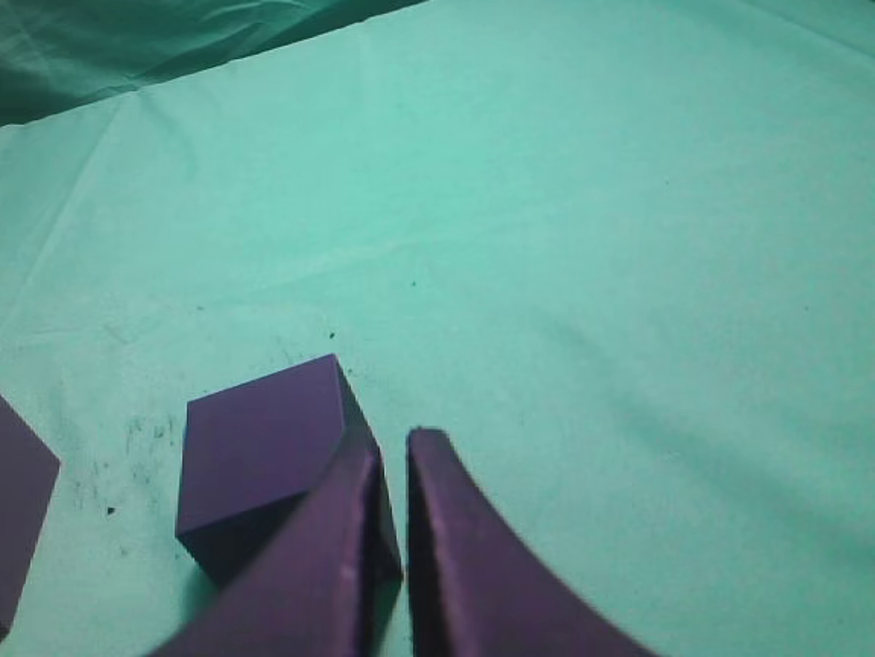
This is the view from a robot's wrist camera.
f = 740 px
Which direction, left or right, aligns the end effector with the purple cube block? left
Project the fingertip-to-purple cube block vector onto the approach axis: how long is it? 0.081 m
Operator here: in the gripper camera, should I jog up or down to aim at the purple cube block? down
